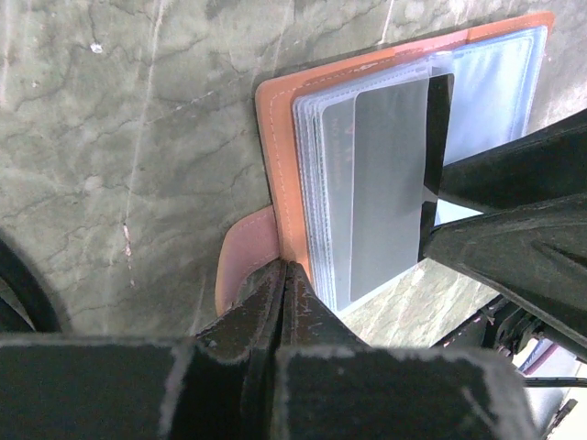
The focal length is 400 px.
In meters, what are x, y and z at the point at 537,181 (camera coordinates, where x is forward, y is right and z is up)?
(0.164, 0.104, 0.016)

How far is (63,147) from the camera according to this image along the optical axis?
0.096 metres

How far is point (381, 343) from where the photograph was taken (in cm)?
22.3

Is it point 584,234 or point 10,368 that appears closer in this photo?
point 10,368

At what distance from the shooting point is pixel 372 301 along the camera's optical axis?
200 millimetres

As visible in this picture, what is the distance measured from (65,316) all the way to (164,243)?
1.30 inches

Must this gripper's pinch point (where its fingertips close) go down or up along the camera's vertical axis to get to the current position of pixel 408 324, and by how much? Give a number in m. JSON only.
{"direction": "down", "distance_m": 0.044}

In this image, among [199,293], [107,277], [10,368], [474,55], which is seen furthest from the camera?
[474,55]

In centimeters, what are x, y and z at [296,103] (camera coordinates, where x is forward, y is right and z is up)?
(12.1, 0.1, 3.6)

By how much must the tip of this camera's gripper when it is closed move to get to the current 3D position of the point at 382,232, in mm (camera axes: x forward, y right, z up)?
(11, 38, 13)

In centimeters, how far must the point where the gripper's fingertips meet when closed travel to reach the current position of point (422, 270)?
10.2

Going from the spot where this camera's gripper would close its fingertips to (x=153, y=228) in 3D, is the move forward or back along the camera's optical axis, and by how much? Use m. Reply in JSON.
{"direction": "back", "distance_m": 0.033}

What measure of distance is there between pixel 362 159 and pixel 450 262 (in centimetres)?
5.1

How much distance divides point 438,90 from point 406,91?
18mm

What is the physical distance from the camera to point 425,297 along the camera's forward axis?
0.763ft

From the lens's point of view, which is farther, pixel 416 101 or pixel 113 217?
pixel 416 101

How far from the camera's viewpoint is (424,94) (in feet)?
0.474

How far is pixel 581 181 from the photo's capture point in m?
0.159

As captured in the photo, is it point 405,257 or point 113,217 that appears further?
point 405,257

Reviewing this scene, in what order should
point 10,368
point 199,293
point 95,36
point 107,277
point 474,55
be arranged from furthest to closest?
point 474,55
point 199,293
point 107,277
point 95,36
point 10,368

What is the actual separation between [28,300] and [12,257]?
0.012m

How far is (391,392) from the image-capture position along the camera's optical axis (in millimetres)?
31

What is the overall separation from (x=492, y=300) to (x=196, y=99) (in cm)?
28.0

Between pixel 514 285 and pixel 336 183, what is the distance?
7.6 centimetres

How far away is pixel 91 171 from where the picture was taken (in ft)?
0.332

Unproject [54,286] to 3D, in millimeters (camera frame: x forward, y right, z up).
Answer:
(106, -64, -18)

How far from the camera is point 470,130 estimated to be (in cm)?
18.0
